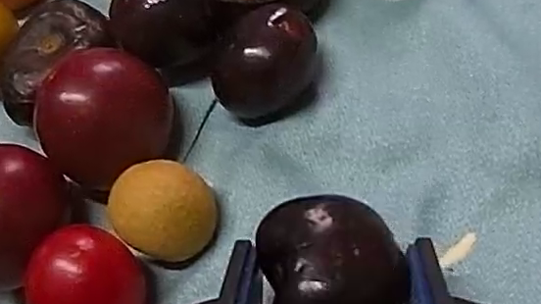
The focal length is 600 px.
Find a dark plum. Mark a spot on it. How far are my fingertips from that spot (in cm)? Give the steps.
Where the fingertips would meet: at (341, 273), depth ≈ 12.9 cm
Dark plum: at (331, 271), depth ≈ 10.5 cm
Ahead = object depth - fingertip depth = 10.5 - 12.9 = -2.4 cm
Right of the fingertips ≈ -0.2 cm
Down from the fingertips ≈ -0.7 cm
Straight-line distance = √(ahead² + right² + down²) = √((-2.4)² + (-0.2)² + (-0.7)²) = 2.5 cm
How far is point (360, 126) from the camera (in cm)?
16.5
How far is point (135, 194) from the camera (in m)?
0.142
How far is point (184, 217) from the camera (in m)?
0.141
